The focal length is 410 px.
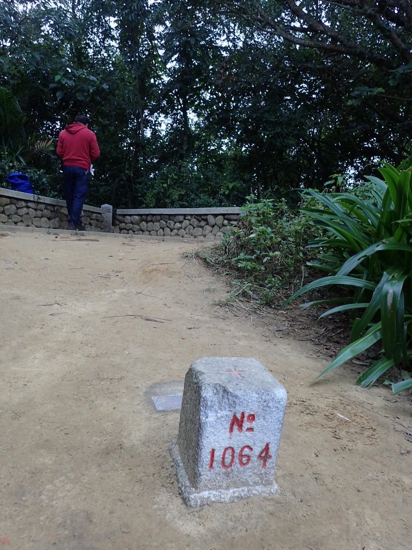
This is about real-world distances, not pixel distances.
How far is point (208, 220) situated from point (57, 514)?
717 cm

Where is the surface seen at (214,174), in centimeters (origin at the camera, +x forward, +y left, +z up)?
(937, -19, 229)

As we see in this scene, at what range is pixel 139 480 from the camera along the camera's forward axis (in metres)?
1.74

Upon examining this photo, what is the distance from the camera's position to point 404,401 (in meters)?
2.68

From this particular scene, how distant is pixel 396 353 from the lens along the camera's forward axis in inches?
113

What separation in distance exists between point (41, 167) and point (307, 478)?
30.6 feet

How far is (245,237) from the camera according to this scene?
16.1 feet

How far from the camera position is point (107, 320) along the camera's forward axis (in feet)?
11.6

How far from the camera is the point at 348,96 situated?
919cm

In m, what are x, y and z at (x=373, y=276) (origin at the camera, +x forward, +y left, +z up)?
(3.47, -1.41, -0.01)

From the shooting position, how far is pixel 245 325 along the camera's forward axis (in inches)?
149

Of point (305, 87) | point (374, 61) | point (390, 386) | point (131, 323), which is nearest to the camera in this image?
point (390, 386)

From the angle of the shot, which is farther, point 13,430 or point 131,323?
point 131,323

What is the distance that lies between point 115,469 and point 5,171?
750 centimetres

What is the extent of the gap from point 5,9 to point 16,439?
9.76 meters

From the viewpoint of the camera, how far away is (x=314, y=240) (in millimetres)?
4285

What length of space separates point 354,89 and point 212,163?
139 inches

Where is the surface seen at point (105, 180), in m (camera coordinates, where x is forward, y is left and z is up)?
(10.51, 2.57, 2.40)

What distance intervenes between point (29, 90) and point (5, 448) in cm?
921

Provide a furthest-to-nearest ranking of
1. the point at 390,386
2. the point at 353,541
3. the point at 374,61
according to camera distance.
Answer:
1. the point at 374,61
2. the point at 390,386
3. the point at 353,541

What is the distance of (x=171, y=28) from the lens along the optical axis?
945cm

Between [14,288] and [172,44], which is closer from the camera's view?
[14,288]

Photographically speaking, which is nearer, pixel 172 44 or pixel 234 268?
pixel 234 268
